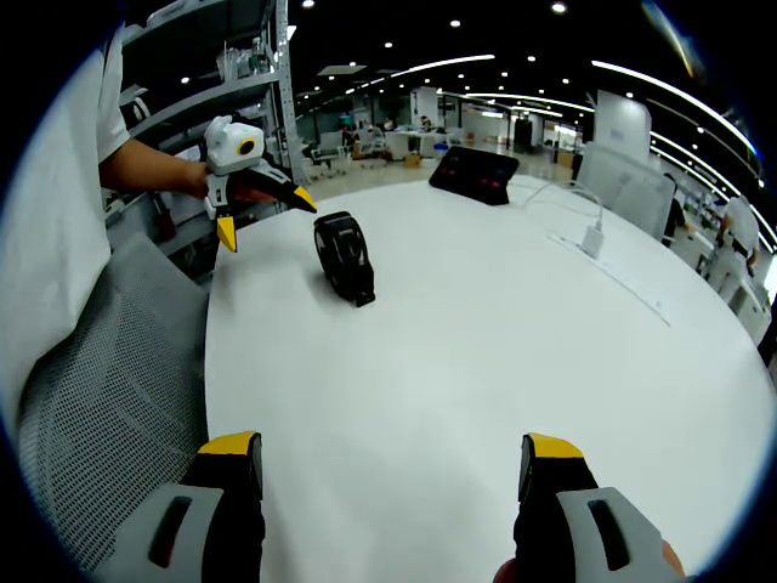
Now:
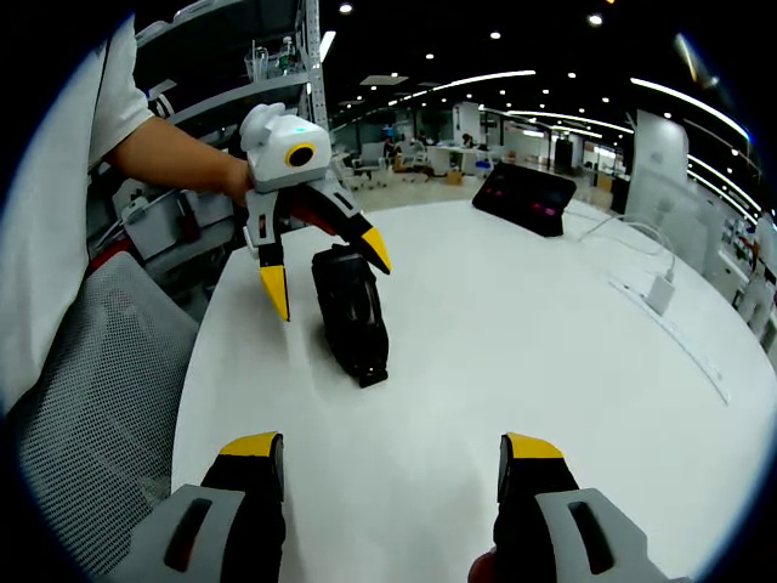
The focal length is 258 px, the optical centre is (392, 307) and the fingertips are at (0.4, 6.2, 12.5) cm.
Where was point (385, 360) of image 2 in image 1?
[372, 286]
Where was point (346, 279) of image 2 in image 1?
[341, 231]
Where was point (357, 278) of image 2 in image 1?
[351, 230]
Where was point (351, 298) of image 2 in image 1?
[350, 242]
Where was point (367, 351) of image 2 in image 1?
[360, 279]
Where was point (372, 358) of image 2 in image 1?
[363, 285]
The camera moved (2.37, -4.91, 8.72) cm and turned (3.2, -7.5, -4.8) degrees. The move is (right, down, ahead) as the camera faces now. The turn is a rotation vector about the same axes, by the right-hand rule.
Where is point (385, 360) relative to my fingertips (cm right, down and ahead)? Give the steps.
In image 1: (372, 286)
Lens distortion: small
Corrected for the turn = (372, 286) rotated by (-3.2, 7.5, 4.8) degrees = (407, 300)
Parallax in y = 300 - 360 = -60 px
Pixels from centre = 300 - 307 = -7 px
Depth = (focal length * move down - pixels from centre * move ahead) / parallax = (258 * (-4.91) - (-7) * 8.72) / (-60) = (-1266.78 - (-61.04)) / (-60) = -1205.74 / (-60) = 20.1 cm
Right of the camera = (x - centre x) * depth / focal length = (385 - 392) * 20.1 / 258 = -0.5 cm
Down from the camera = (y - centre y) * depth / focal length = (360 - 307) * 20.1 / 258 = 4.1 cm
From the fingertips = (right, down, depth) - fingertips = (-0.5, 4.1, 20.1) - (0.4, 6.2, 12.5) = (-0.9, -2.1, 7.6) cm
Between the fingers? no
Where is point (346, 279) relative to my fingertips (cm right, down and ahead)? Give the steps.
In image 1: (341, 231)
Lens distortion: small
Corrected for the turn = (341, 231) rotated by (-3.2, 7.5, 4.8) degrees = (382, 245)
Parallax in x = 382 - 346 = 36 px
Pixels from centre = 382 - 392 = -10 px
Depth = (focal length * move right - pixels from centre * move ahead) / parallax = (258 * 2.37 - (-10) * 8.72) / 36 = (611.46 - (-87.2)) / 36 = 698.66 / 36 = 19.4 cm
Right of the camera = (x - centre x) * depth / focal length = (346 - 392) * 19.4 / 258 = -3.5 cm
Down from the camera = (y - centre y) * depth / focal length = (279 - 307) * 19.4 / 258 = -2.1 cm
From the fingertips = (right, down, depth) - fingertips = (-3.5, -2.1, 19.4) - (0.4, 6.2, 12.5) = (-3.9, -8.3, 6.9) cm
Between the fingers? no
